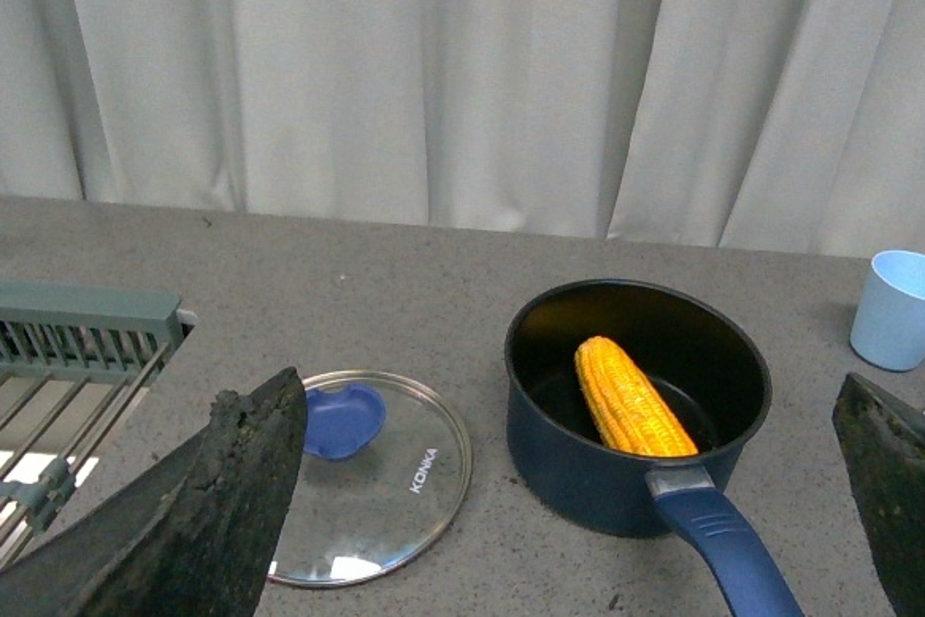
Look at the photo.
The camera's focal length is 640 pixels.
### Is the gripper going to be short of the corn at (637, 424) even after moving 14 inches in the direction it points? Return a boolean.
false

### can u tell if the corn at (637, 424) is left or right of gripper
right

